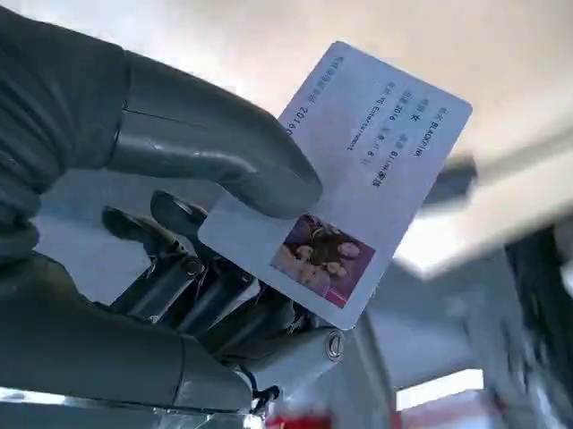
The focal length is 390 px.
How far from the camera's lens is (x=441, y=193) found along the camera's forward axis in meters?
0.316

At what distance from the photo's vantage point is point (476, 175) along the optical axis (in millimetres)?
316

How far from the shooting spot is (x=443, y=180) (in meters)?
0.307

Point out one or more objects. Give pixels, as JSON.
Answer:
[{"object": "white printed plastic card", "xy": [350, 183]}]

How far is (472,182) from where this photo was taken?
31.6 centimetres

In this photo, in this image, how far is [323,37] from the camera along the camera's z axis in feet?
0.691
